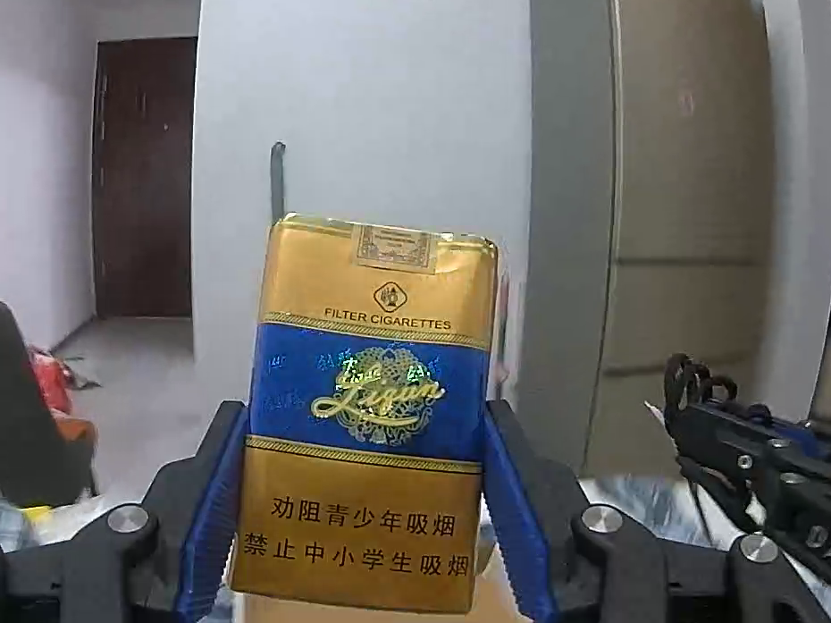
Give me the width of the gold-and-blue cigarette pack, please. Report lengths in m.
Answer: I'd estimate 0.048 metres.
